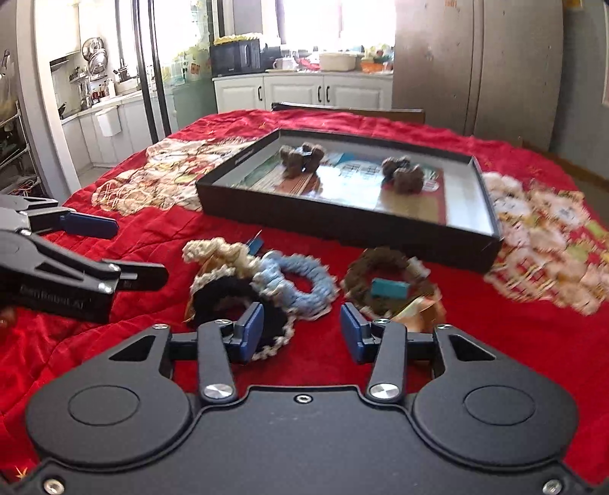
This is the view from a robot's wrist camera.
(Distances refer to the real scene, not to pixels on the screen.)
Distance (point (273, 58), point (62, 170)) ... 163.2 centimeters
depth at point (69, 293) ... 9.5 centimeters
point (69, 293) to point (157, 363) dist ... 7.7 centimeters
